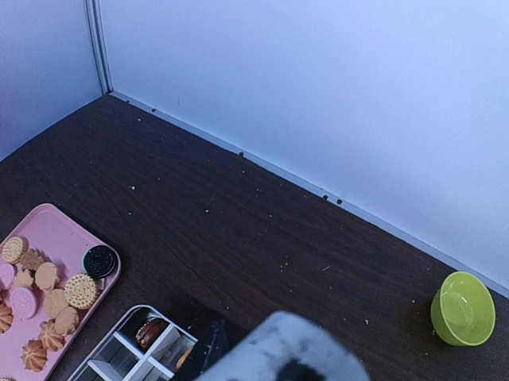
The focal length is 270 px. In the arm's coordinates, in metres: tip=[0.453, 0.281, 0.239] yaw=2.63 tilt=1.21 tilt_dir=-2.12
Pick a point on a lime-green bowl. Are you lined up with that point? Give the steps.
Lime-green bowl: pixel (462, 305)
Spot straight below the gripper: (243, 379)
Gap right in the image ≈ 0.332 m
Gap up in the image ≈ 0.060 m
Image right, in the arm's axes = (cos(yaw), sin(yaw)) = (cos(2.63), sin(2.63)) = (-0.872, 0.490)
Image up, in the arm's axes = (-sin(yaw), cos(yaw)) = (-0.490, -0.872)
Move = gap right × image right + gap up × image up = 0.332 × (-0.872, 0.490) + 0.060 × (-0.490, -0.872) = (-0.319, 0.110) m
Goal = tip + move = (0.453, 0.281) + (-0.319, 0.110) = (0.134, 0.391) m
Length of the move = √((-0.319)² + 0.110²) = 0.337 m
Lined up (within 0.02 m)? 0.337 ≥ 0.02, so no
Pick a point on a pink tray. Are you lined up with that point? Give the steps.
Pink tray: pixel (50, 232)
Spot straight below the gripper: (243, 379)
Gap right in the image ≈ -0.315 m
Gap up in the image ≈ 0.165 m
Image right, in the arm's axes = (cos(yaw), sin(yaw)) = (cos(2.63), sin(2.63)) = (-0.872, 0.490)
Image up, in the arm's axes = (-sin(yaw), cos(yaw)) = (-0.490, -0.872)
Move = gap right × image right + gap up × image up = -0.315 × (-0.872, 0.490) + 0.165 × (-0.490, -0.872) = (0.194, -0.298) m
Goal = tip + move = (0.453, 0.281) + (0.194, -0.298) = (0.647, -0.017) m
Length of the move = √(0.194² + (-0.298)²) = 0.356 m
Lined up (within 0.02 m)? 0.356 ≥ 0.02, so no
